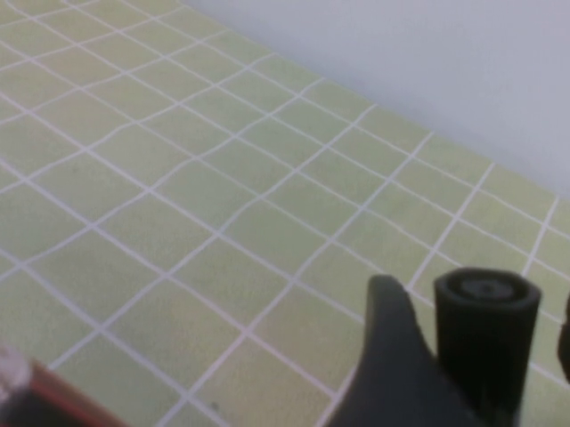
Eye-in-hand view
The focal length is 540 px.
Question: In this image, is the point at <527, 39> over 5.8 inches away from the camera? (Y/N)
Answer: Y.

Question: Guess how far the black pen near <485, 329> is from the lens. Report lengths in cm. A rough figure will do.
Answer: 9 centimeters.

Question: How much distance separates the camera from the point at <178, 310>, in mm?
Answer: 241 millimeters.

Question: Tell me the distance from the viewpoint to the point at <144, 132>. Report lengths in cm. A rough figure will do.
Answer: 33 centimeters.

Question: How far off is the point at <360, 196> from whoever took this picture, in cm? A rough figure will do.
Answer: 33 centimeters.

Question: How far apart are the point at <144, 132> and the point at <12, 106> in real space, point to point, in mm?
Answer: 76 millimeters.

